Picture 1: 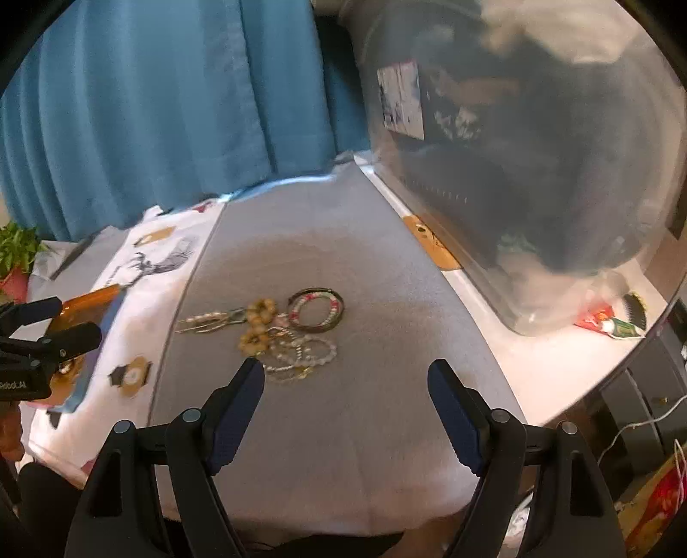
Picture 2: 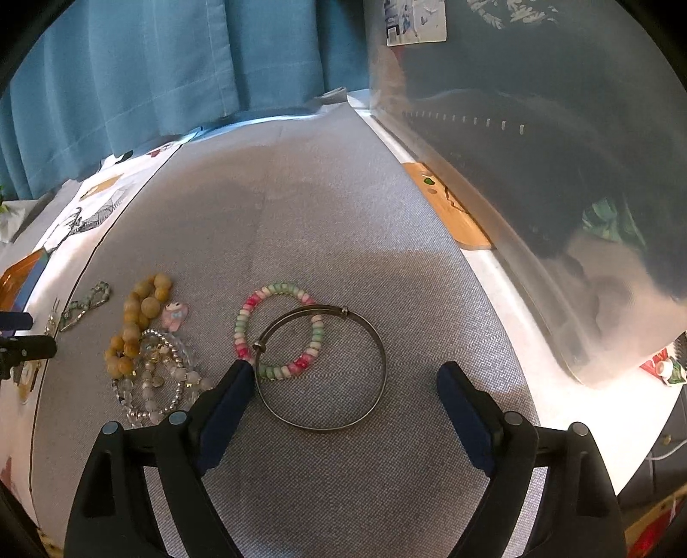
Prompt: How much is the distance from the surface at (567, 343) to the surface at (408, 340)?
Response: Looks like 0.097 metres.

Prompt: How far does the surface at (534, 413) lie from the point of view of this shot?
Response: Estimated at 0.093 metres.

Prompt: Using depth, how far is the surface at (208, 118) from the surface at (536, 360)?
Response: About 0.558 metres, straight-line.

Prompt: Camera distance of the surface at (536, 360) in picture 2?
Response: The camera is 0.123 metres from the surface at (536, 360) in picture 2.

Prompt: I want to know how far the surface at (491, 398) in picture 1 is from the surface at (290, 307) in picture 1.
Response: About 0.227 metres.

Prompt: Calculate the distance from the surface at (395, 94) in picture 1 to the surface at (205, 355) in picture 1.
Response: About 0.426 metres.

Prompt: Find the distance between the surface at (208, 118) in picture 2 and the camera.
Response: I'd estimate 0.357 metres.

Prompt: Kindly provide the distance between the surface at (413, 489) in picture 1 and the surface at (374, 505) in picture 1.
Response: ~0.030 metres

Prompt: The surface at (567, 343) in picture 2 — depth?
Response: Somewhere near 0.108 metres.

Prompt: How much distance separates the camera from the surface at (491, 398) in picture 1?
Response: Somewhere near 0.187 metres.

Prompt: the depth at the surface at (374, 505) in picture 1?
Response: Its depth is about 0.140 metres.

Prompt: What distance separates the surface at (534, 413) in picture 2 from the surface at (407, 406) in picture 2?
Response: It's about 0.066 metres.

